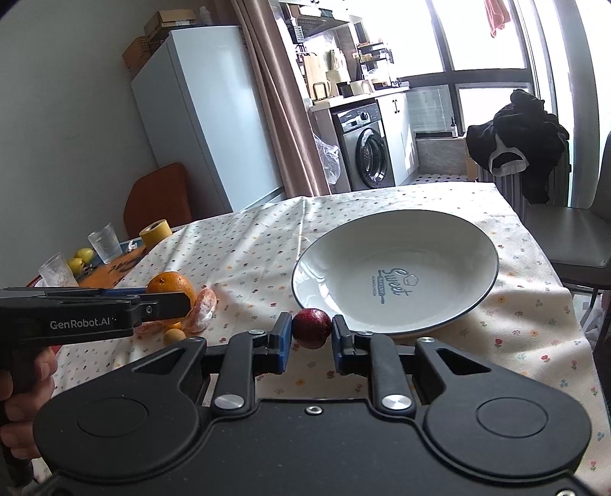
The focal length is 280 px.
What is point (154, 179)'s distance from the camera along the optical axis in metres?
1.183

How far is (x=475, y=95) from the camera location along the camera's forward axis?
2021mm

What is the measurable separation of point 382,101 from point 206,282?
211.3 centimetres

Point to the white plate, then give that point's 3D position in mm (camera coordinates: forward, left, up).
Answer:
(451, 237), at (293, -154, 17)

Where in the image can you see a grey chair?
[573, 237]

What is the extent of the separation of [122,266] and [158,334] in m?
0.400

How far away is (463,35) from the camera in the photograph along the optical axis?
1.705 meters

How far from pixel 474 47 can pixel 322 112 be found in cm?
169.7

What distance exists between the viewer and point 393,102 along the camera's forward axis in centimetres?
212.3

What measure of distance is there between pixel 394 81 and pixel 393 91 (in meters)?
0.321

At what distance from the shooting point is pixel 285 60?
114.1 centimetres

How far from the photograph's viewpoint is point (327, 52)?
2200 mm

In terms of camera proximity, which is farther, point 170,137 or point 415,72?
point 415,72

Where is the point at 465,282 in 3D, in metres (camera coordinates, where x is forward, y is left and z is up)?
(0.243, -0.144, -0.029)

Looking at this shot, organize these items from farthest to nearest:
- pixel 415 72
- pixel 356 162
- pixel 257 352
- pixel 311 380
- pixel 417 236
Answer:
1. pixel 415 72
2. pixel 356 162
3. pixel 417 236
4. pixel 311 380
5. pixel 257 352

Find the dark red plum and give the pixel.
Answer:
(311, 327)

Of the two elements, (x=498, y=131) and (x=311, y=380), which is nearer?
(x=311, y=380)

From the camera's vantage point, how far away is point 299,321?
0.129 m

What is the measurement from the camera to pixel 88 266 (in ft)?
2.262

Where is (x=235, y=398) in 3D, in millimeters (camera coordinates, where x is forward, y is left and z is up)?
(57, 18, -34)
